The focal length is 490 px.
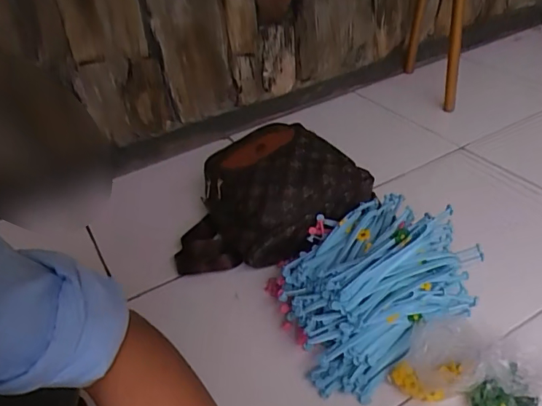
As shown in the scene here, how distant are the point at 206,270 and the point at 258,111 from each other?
511 millimetres

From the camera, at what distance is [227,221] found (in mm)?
874

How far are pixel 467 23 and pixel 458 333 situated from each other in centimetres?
97.4

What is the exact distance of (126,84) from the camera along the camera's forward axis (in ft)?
3.380

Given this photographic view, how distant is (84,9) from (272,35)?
1.359 ft

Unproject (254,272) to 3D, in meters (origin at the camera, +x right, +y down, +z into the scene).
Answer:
(-0.028, 0.118, 0.832)

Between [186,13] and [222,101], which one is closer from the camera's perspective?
[186,13]

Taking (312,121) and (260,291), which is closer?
(260,291)

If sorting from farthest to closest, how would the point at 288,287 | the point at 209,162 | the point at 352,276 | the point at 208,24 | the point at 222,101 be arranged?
the point at 222,101 > the point at 208,24 > the point at 209,162 > the point at 288,287 > the point at 352,276

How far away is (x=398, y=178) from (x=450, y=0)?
56.9cm

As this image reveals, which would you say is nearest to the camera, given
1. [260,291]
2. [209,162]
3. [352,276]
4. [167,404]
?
[167,404]

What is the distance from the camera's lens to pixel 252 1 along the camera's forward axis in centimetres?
105.1

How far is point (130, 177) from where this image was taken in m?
1.174

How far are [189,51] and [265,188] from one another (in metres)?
0.443

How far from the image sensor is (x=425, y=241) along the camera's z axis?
0.665m

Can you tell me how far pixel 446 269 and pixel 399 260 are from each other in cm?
6.6

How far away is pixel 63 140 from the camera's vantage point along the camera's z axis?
3.470 feet

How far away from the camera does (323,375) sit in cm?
65.4

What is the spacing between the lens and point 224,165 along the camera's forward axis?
2.899 feet

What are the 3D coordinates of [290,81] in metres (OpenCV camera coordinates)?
(0.047, -0.297, 1.204)

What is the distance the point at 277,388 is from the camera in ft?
2.327

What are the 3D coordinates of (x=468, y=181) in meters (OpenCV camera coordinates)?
(0.417, -0.045, 1.035)

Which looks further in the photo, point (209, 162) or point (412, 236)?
point (209, 162)
